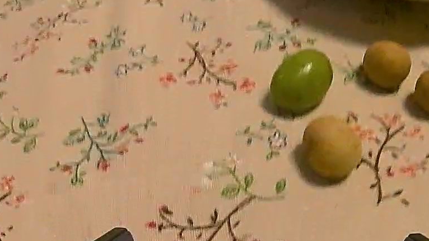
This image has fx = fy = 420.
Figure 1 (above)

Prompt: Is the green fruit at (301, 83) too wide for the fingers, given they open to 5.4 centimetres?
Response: no

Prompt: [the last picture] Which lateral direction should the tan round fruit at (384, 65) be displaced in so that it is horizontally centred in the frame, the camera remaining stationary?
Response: left

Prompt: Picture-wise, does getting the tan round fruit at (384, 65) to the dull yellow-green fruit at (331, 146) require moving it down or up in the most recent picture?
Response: down

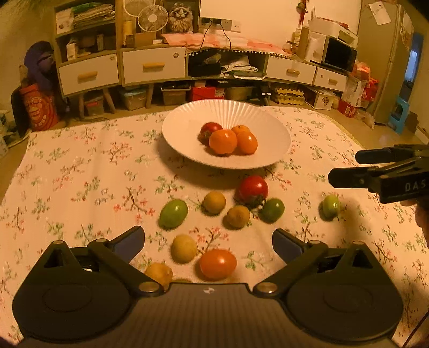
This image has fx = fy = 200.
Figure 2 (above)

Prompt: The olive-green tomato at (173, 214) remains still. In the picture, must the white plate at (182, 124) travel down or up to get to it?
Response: down

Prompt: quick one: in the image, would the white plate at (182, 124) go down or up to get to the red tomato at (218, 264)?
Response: down

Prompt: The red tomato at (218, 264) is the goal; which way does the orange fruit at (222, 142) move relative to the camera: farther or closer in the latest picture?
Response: closer

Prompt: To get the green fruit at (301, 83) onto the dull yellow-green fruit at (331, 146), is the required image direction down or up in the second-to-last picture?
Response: down

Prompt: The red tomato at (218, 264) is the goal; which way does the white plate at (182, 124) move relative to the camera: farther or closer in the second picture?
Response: closer

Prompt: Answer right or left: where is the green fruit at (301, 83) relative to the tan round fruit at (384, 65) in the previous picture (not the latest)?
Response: left

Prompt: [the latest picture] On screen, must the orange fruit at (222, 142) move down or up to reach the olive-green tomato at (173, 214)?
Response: down

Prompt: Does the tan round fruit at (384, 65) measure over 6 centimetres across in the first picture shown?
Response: no

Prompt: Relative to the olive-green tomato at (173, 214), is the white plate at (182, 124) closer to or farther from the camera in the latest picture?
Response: farther

